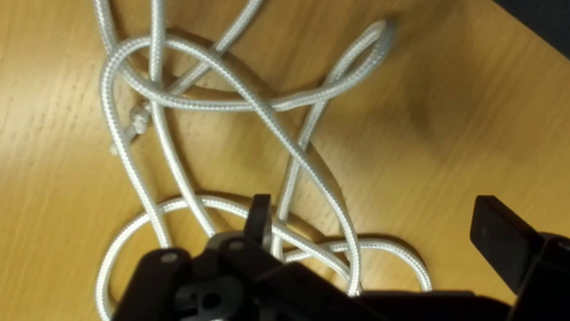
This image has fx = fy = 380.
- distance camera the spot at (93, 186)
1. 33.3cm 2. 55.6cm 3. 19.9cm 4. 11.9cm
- 3
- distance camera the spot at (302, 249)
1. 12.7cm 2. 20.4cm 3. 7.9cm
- 2
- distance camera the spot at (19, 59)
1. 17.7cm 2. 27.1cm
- 1
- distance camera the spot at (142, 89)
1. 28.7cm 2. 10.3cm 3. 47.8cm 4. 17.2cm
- 4
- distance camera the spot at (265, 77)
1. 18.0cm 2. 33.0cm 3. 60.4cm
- 1
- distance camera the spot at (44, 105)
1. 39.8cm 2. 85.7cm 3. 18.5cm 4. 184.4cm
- 3
